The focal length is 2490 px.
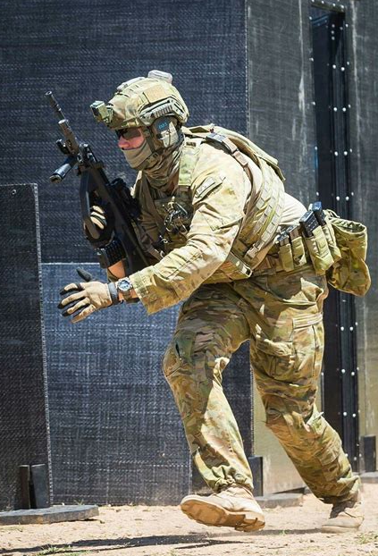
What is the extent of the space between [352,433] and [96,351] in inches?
96.6

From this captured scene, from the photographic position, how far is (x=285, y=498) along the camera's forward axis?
526 inches

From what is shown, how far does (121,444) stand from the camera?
42.1 feet

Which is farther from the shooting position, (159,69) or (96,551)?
(159,69)

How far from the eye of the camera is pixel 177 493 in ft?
41.8

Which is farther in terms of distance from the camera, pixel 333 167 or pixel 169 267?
pixel 333 167

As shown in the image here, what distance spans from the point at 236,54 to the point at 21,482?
2.82 meters

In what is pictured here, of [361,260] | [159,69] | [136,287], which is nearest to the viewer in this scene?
[136,287]

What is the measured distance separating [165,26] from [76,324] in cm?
172

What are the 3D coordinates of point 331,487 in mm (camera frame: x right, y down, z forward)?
(643, 942, 11179)

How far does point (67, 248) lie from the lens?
1359cm

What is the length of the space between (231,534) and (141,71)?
332 cm

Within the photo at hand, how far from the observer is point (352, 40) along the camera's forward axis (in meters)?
15.1

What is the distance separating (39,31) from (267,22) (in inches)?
49.6

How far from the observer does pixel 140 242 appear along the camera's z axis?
10.7m

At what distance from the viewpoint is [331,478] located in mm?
11124

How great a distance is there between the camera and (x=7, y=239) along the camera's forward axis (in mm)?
11993

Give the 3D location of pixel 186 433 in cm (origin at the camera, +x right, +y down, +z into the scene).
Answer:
(-1, 63, 1006)

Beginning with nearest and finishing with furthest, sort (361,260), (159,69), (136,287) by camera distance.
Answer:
(136,287) → (361,260) → (159,69)

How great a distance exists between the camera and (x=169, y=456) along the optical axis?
12757mm

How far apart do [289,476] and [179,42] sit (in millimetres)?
2567

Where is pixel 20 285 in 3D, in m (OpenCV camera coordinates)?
(-0.82, 0.04, 12.01)

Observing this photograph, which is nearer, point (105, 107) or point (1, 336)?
point (105, 107)
